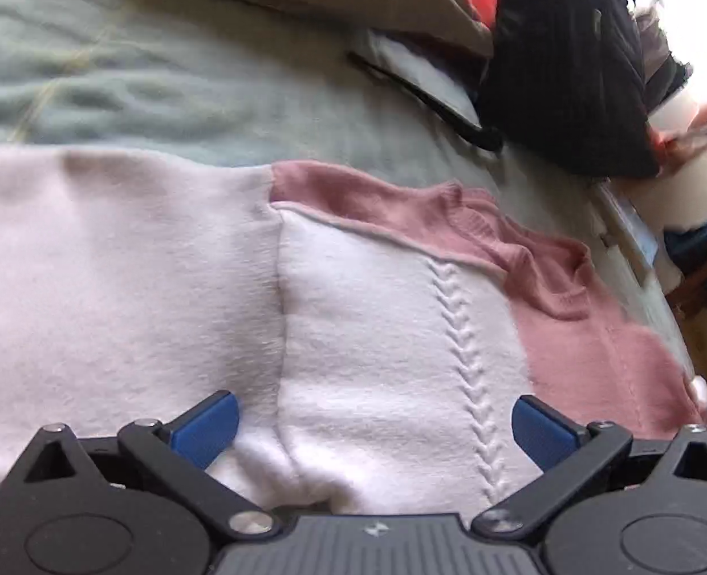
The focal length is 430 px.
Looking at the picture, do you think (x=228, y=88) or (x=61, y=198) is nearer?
(x=61, y=198)

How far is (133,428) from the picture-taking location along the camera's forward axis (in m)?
0.085

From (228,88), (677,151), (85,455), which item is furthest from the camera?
(677,151)

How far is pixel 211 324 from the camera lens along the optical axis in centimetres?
14.6

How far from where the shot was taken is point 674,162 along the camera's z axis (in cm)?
156.4

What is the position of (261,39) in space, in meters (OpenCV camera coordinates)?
(-0.076, -0.201, 0.297)

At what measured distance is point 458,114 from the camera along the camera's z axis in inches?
16.13

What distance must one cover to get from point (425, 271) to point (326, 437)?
125 mm

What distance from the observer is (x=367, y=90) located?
0.350 metres

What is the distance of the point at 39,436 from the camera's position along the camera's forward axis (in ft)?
0.243

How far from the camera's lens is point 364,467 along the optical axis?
147 mm

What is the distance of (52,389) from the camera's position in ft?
0.330

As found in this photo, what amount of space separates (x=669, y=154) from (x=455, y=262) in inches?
82.40

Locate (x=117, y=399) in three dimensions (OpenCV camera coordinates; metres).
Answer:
(-0.073, 0.034, 0.113)

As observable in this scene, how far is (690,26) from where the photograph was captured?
1.563m

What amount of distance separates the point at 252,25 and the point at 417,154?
182 mm

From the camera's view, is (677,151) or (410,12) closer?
(410,12)

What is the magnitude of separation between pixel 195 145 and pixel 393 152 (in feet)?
0.538

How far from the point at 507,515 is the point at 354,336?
4.93 inches

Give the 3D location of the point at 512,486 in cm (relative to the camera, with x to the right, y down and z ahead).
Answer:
(8.0, 10.2, 18.9)

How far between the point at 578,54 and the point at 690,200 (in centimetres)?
166.8

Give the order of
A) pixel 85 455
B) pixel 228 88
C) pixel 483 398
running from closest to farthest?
pixel 85 455 < pixel 483 398 < pixel 228 88

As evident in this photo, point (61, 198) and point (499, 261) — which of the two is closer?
point (61, 198)
